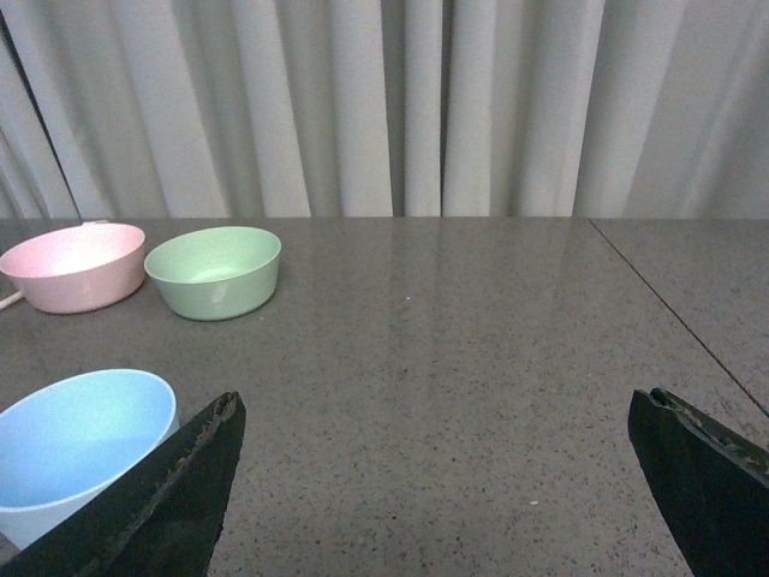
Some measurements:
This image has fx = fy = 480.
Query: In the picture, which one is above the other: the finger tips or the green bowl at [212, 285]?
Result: the green bowl at [212, 285]
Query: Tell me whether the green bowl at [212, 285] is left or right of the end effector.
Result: left
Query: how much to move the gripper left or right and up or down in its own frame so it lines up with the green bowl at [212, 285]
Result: left: 14.7 cm, then down: 11.5 cm
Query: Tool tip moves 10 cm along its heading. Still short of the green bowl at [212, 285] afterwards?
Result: yes
